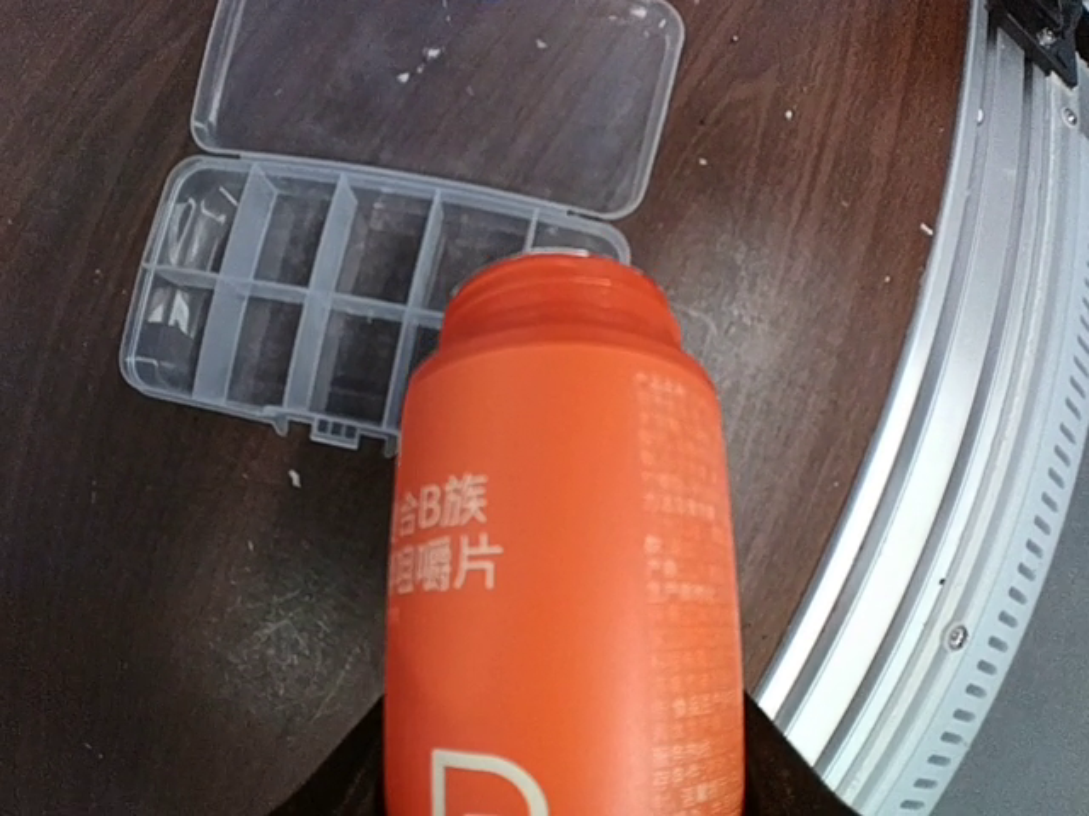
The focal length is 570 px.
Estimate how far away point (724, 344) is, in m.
0.162
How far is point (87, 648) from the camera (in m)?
0.131
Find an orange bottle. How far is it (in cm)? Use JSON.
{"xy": [565, 658], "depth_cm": 5.7}
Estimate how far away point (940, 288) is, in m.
0.177
